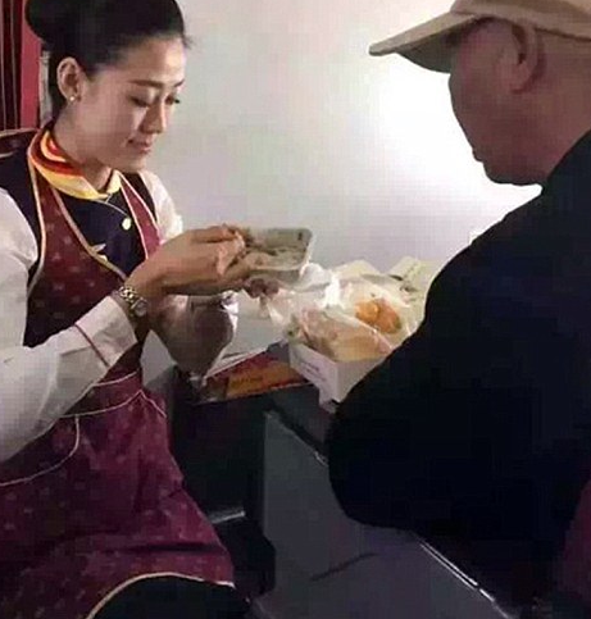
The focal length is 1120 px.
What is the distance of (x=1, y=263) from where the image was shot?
1269mm

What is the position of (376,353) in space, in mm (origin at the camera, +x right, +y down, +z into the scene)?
(100, 54, 1390)

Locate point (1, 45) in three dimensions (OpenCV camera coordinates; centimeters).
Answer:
(-39, -35, 149)

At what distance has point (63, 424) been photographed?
1.38 meters

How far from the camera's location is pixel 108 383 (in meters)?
1.41

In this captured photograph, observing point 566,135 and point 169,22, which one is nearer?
point 566,135

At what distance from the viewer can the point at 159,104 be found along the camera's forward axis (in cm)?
137

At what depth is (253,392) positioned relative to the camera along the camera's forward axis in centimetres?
176

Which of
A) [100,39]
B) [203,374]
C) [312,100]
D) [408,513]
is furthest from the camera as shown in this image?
[312,100]

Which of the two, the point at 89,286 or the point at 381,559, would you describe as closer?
the point at 381,559

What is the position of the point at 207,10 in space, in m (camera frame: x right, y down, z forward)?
(-0.14, -0.48, 1.80)

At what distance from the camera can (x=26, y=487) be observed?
53.4 inches

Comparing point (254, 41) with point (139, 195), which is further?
point (254, 41)

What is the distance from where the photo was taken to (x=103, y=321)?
1264 millimetres

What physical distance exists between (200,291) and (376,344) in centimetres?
24

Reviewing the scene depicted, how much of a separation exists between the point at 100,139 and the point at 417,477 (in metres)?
0.60

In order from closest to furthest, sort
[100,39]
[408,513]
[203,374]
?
[408,513] < [100,39] < [203,374]

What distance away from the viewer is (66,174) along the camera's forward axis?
1378 millimetres

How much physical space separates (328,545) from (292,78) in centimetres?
94

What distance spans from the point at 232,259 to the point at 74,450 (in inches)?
12.2

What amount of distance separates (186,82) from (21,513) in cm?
79

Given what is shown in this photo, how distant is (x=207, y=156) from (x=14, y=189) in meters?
0.57

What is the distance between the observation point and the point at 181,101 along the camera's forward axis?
1.81 meters
